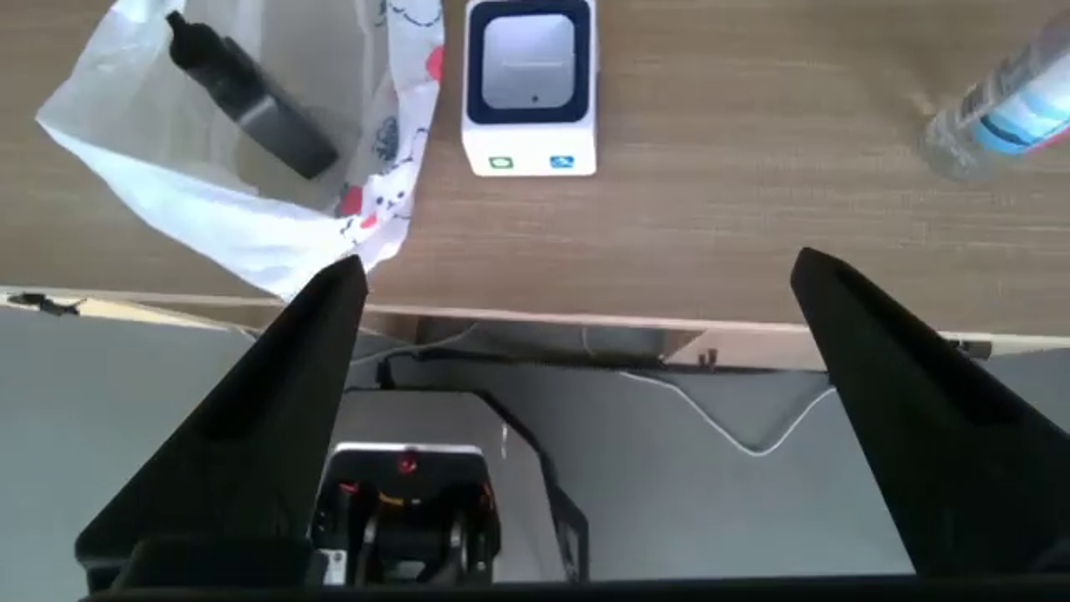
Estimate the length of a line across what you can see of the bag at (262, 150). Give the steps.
Physical span ~ 22.9 cm
Endpoints: (69, 150), (423, 150)
Span in pixels = 423 - 69 = 354 px
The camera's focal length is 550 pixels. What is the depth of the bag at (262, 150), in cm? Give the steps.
Depth = focal length * physical span / span in pixels = 550 * 22.9 / 354 = 35.6 cm
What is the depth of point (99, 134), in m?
0.37
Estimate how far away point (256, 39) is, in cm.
44.9
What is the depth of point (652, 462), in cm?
107.5
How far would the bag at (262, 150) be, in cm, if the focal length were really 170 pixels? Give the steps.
Depth = focal length * physical span / span in pixels = 170 * 22.9 / 354 = 11.0 cm
